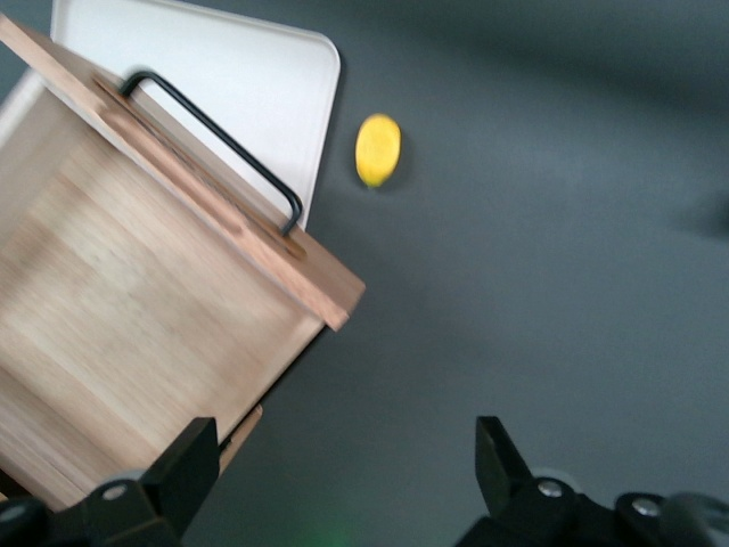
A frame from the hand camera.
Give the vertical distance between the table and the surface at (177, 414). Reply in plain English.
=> Its height is 221 mm.
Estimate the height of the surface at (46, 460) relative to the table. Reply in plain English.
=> It's 255 mm up.
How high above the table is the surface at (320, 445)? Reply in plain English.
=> It's 0 mm up.
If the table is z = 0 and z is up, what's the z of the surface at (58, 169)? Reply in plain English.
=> It's 226 mm up.
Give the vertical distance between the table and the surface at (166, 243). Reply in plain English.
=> Its height is 221 mm.
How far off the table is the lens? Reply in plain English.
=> It's 583 mm up.
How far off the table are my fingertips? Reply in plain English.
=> I'd estimate 440 mm.
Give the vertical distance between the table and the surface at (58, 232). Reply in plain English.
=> It's 224 mm up.
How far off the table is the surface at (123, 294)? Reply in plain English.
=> Its height is 222 mm.
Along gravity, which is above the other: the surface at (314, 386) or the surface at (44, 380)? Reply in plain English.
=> The surface at (44, 380) is higher.
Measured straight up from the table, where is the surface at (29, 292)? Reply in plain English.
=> It's 226 mm up.
